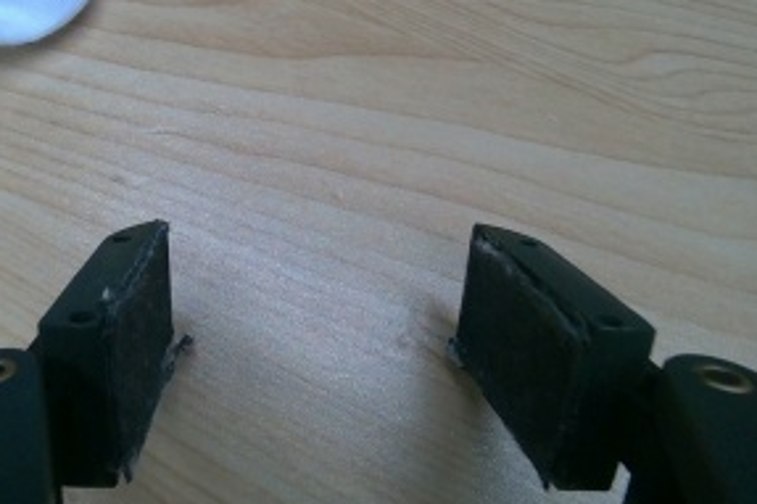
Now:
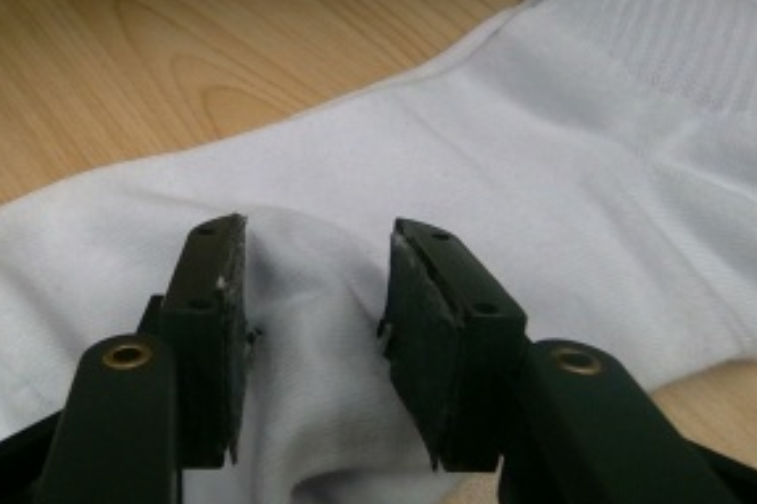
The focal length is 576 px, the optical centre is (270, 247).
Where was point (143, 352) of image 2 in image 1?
on the gripper
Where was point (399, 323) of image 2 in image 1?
on the gripper
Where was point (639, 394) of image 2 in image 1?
on the gripper
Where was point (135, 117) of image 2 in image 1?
out of view
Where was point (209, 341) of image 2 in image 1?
on the gripper
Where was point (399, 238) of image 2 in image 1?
on the gripper
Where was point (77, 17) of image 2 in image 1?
out of view
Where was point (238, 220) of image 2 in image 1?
on the gripper
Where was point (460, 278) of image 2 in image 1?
on the gripper
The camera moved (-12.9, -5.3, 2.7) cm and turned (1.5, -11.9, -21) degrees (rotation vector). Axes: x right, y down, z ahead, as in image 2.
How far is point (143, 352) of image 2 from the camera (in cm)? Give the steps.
In image 1: it moves with the camera, so can't triangulate
Depth ≈ 7.0 cm
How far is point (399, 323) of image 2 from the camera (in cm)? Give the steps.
In image 1: it moves with the camera, so can't triangulate
Depth ≈ 9.1 cm
